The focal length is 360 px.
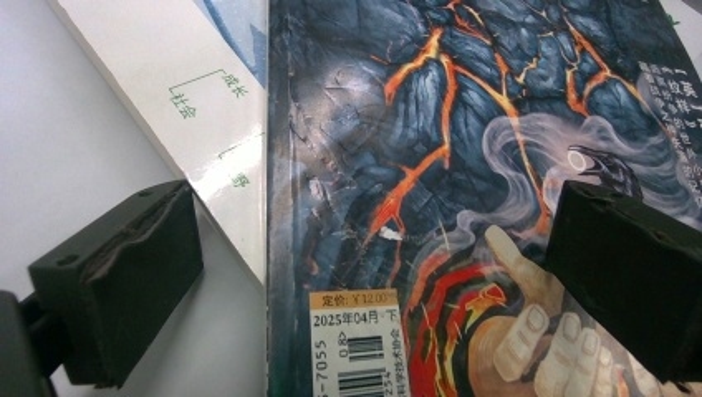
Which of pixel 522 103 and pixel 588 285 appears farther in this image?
pixel 522 103

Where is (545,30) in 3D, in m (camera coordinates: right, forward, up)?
(0.078, 0.142, 0.067)

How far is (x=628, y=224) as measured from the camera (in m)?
0.07

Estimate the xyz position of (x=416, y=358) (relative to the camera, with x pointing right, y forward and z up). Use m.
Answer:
(0.015, 0.079, -0.035)

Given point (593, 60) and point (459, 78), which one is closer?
point (459, 78)

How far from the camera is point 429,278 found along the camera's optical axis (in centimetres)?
8.6

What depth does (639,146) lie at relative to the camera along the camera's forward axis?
0.411 feet

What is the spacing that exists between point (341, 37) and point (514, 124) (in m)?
0.06

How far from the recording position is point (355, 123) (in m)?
0.10

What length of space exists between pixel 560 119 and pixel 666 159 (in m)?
0.04

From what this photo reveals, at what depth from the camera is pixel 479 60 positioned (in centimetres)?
12.0

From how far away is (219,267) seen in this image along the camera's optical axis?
0.311 ft

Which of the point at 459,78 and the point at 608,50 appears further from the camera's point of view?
the point at 608,50

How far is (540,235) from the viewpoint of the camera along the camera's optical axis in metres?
0.10

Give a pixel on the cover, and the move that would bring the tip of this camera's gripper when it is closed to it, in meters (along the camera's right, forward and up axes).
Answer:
(431, 166), offset (0.012, -0.014, 0.011)

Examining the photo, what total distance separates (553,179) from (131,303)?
0.11 m

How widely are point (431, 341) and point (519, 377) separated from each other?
0.03m

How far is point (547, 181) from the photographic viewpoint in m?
0.10
